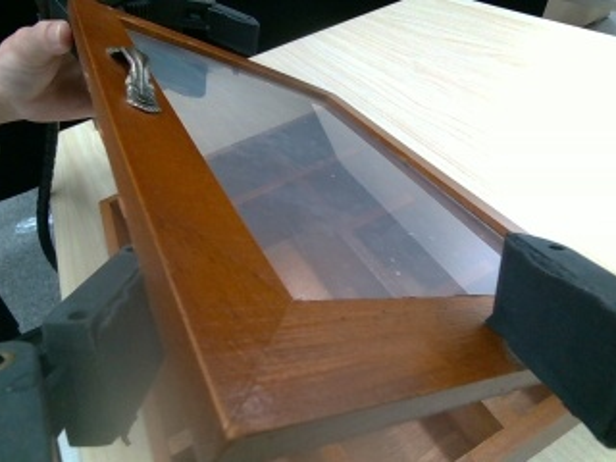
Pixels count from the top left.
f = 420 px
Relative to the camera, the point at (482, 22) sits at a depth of 54.4 cm.
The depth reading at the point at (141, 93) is 13.1 cm.
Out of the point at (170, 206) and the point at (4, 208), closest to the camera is the point at (170, 206).
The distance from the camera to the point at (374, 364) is 6.9 cm.
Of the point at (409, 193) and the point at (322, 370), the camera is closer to the point at (322, 370).
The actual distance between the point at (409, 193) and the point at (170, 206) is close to 19.6 cm.
